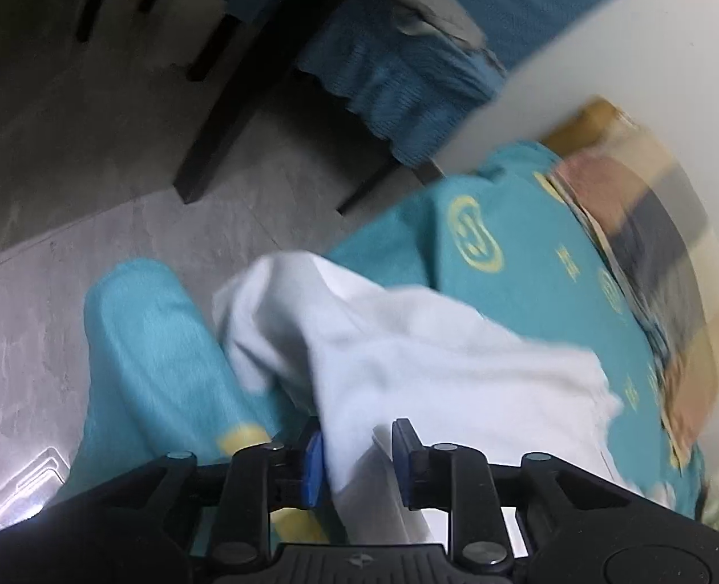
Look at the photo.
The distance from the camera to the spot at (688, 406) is 0.70 metres.
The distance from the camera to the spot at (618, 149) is 0.73 metres.
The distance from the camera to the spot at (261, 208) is 0.78 metres.
